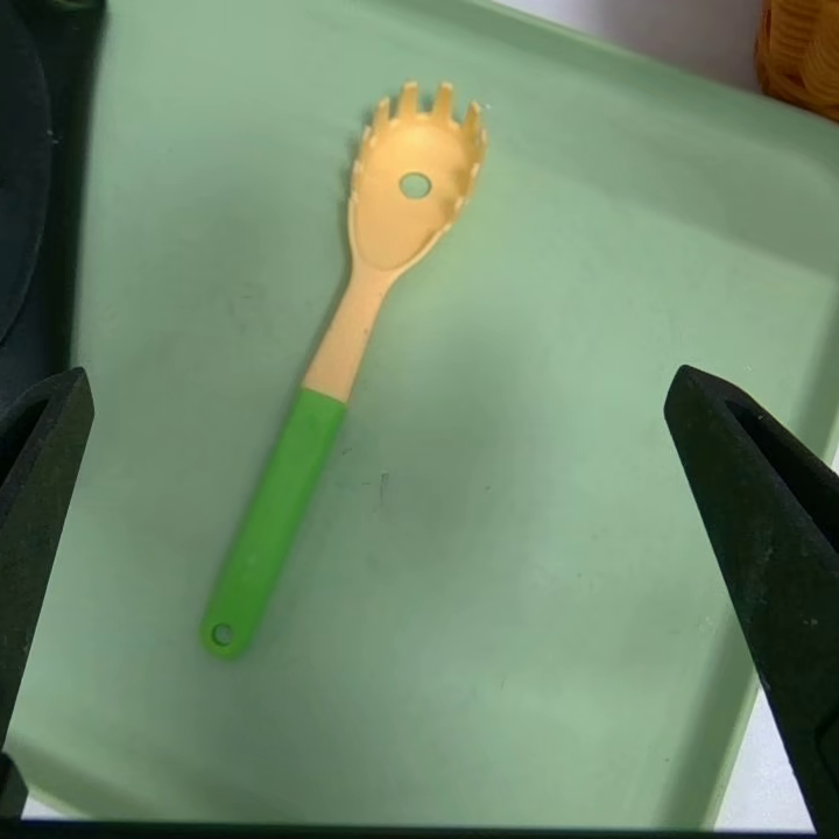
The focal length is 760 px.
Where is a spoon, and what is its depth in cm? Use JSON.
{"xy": [342, 349], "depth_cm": 21.3}
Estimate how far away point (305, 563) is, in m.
0.214
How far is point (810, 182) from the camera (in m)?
0.228
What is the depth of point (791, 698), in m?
0.084
